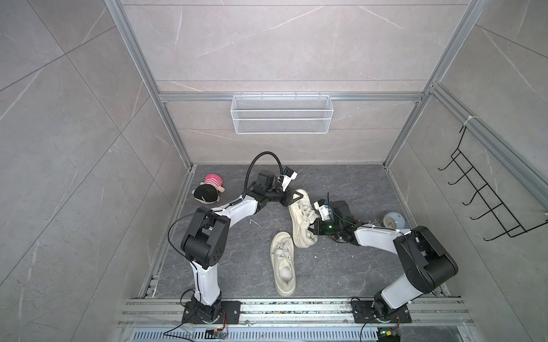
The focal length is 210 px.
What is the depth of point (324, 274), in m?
0.841
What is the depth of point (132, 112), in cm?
80.1
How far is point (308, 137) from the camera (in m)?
1.149
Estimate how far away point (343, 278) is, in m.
0.832
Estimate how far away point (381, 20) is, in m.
0.736
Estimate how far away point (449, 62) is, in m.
0.820
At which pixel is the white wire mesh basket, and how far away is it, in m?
(247, 118), 0.956 m
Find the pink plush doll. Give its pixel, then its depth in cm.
(209, 190), 100.1 cm
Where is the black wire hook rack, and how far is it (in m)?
(513, 227), 0.594 m
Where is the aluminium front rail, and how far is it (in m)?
(144, 319), 0.744 m
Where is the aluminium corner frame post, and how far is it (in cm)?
(472, 10), 69.9 cm
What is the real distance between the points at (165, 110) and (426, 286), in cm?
114.5
